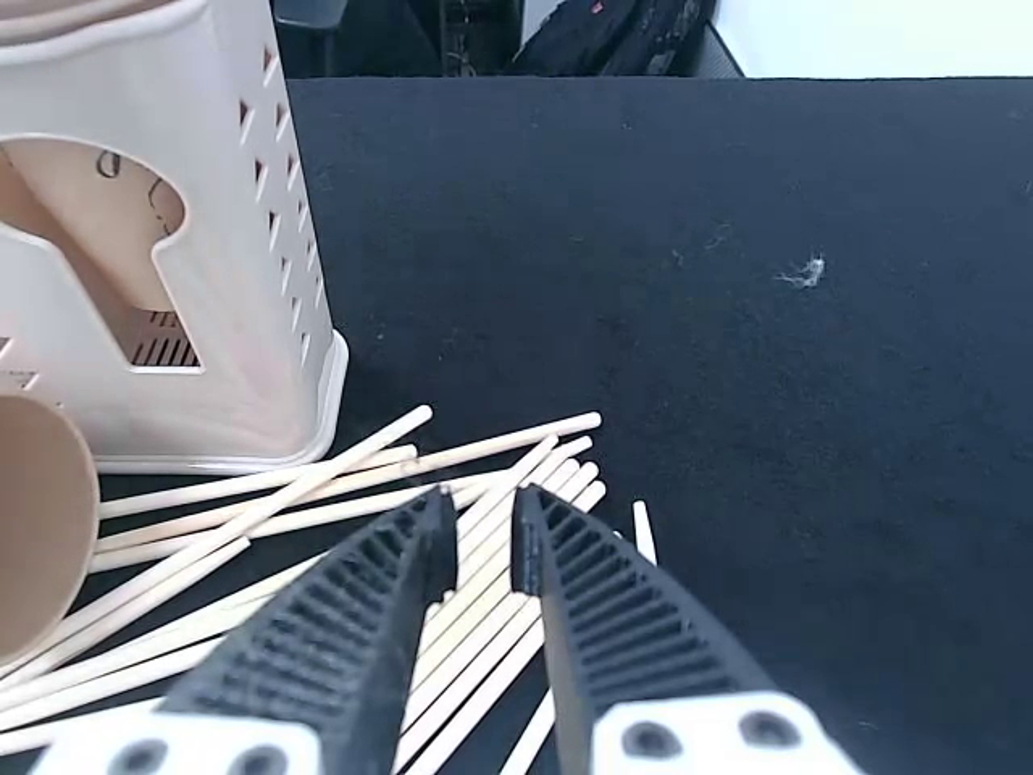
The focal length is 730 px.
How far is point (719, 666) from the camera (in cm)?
8.8
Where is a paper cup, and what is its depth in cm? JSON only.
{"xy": [49, 475], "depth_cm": 19.9}
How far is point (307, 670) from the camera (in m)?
0.088
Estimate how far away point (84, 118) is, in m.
0.148
